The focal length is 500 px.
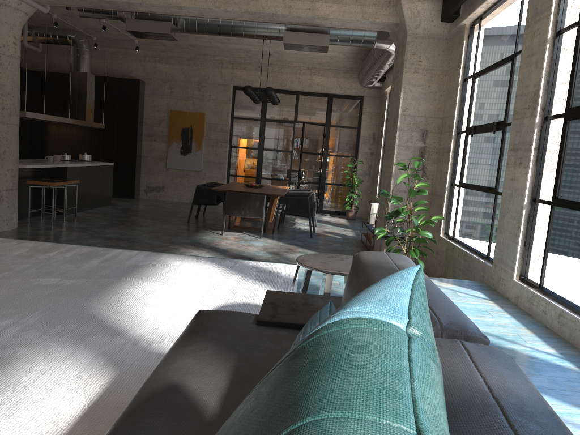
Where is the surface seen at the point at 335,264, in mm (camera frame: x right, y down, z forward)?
(224, 232, 2463)

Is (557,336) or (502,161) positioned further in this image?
(502,161)

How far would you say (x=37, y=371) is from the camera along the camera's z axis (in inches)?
82.8

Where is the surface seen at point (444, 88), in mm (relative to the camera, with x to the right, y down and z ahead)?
(2013, -1688, 6552)

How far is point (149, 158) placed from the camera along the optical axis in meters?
13.2

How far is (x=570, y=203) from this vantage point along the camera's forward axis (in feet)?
11.0

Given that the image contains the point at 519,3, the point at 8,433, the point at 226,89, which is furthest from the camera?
the point at 226,89

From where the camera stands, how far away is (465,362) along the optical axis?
803mm

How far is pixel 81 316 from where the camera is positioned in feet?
9.16

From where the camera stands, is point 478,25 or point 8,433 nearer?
point 8,433

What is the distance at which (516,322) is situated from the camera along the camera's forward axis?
341cm

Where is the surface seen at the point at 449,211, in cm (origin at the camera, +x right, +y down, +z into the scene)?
(195, -7, 614)

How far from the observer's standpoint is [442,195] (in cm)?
627

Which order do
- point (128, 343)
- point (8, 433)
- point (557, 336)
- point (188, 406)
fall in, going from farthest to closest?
point (557, 336), point (128, 343), point (8, 433), point (188, 406)

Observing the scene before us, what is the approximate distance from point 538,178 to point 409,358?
377 cm

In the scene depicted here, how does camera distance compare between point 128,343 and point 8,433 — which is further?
point 128,343

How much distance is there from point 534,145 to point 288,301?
2.73 meters

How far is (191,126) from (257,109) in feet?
5.87

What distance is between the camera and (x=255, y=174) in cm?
1335

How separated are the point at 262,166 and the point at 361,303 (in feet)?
41.8

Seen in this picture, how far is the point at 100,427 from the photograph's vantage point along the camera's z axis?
68.1 inches

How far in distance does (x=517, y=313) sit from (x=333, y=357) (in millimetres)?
3516

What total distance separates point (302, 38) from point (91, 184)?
5.53 metres
